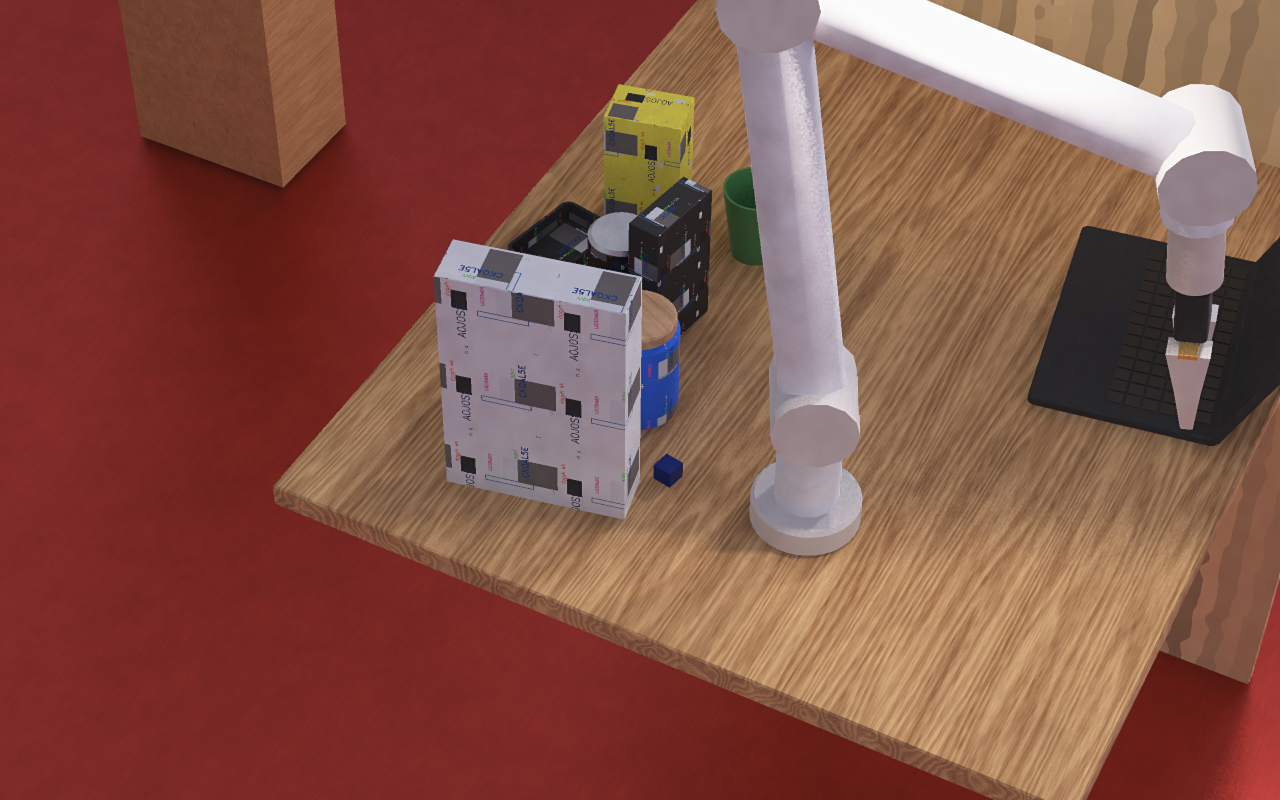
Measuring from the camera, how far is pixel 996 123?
3070mm

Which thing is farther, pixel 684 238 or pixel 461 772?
pixel 461 772

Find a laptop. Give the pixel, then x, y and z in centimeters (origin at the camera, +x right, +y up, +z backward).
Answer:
[1133,328], at (55.1, 8.0, -278.9)

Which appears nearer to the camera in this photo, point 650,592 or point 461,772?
point 650,592

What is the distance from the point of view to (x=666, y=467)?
2.616 meters

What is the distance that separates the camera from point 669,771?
3.487 metres

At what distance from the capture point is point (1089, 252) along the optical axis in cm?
288.2

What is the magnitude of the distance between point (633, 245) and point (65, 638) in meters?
1.381

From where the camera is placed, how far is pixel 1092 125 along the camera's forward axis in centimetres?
218.9

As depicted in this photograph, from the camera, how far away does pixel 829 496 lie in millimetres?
2537

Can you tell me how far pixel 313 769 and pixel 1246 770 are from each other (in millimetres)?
1304

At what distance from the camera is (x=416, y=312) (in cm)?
415.8

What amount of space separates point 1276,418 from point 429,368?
1183 millimetres

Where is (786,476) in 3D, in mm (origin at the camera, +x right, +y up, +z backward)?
(148, -77, -2522)

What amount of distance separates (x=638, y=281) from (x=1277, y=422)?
119.8 cm

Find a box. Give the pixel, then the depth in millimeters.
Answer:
(645, 146), 2829 millimeters

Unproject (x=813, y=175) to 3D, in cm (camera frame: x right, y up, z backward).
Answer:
(15.6, 20.2, -224.7)

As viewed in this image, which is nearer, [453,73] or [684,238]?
[684,238]

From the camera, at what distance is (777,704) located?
96.25 inches
